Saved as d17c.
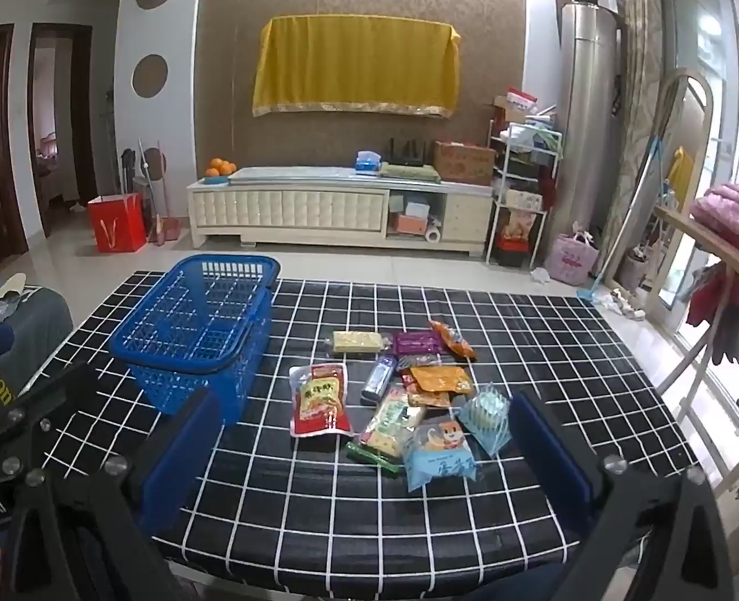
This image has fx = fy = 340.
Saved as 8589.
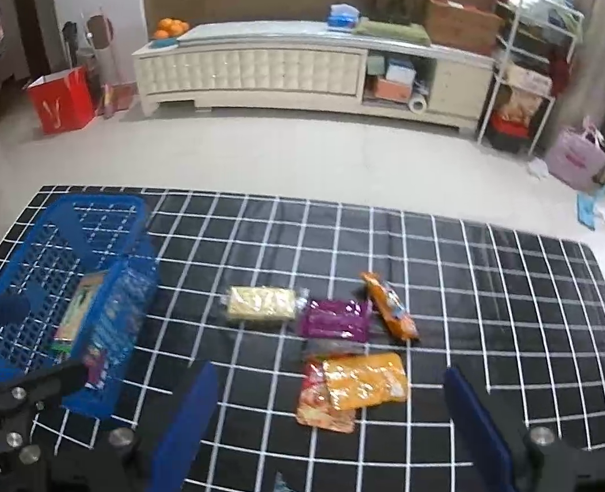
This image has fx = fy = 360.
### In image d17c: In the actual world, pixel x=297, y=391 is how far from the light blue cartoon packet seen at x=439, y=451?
~21.3 cm

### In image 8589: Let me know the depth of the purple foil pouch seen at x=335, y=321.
~38.5 cm

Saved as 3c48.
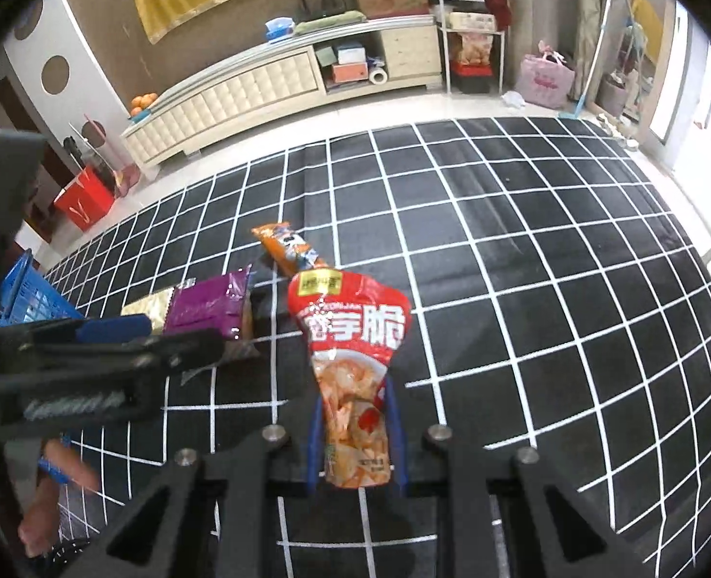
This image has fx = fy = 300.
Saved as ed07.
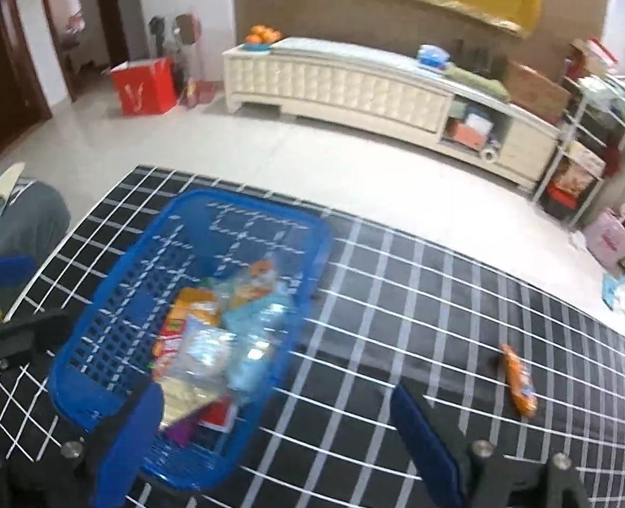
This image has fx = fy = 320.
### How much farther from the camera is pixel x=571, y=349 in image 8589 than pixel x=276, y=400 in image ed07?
7.0 cm

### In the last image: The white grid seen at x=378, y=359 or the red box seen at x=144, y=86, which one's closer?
the white grid

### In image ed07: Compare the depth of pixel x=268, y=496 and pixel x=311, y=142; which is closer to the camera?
pixel x=268, y=496

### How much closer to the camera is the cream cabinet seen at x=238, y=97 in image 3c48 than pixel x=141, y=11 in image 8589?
40.8 cm

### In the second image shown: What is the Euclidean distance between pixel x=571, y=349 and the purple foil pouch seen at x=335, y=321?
~34.6 cm

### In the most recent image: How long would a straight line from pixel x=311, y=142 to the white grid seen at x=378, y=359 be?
~127.5 cm

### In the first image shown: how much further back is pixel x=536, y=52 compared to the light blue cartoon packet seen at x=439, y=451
~117.9 cm

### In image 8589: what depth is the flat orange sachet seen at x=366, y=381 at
~35.6 cm

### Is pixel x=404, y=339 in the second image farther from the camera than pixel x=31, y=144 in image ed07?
no

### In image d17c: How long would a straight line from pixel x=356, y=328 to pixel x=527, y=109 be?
~178.3 cm

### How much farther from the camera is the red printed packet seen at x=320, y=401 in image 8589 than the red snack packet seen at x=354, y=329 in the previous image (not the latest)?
23.8 cm

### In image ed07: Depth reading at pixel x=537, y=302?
~42.2 cm

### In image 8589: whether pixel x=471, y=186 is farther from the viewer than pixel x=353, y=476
yes

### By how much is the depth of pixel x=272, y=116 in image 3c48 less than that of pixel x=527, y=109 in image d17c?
32.8 cm

